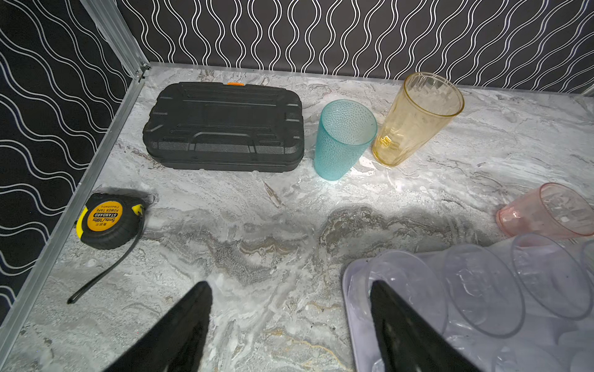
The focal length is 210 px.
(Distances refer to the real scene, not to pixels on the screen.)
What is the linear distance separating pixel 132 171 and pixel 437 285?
0.456 m

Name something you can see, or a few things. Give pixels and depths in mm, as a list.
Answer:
- worktop [257,225]: 324 mm

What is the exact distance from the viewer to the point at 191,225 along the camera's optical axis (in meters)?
0.317

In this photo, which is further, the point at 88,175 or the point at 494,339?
the point at 88,175

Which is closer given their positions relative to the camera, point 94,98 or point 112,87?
point 94,98

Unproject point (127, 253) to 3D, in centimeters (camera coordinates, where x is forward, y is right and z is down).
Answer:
(28.7, -22.9, 10.1)

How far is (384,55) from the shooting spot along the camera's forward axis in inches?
19.86

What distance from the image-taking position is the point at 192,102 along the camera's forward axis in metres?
0.343

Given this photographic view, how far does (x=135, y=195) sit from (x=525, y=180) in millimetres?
704

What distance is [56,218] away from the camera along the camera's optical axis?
34.3 centimetres

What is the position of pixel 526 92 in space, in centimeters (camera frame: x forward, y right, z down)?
(53.0, 59.7, -19.7)

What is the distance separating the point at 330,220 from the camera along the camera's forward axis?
0.337 metres

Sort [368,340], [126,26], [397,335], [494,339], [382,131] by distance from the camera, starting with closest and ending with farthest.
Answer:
[397,335]
[494,339]
[368,340]
[382,131]
[126,26]

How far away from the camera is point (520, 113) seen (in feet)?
1.610

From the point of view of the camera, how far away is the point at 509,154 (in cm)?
43.0

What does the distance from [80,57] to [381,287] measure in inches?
22.69

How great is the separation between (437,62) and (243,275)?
0.625 metres

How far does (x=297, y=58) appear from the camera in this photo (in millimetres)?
511
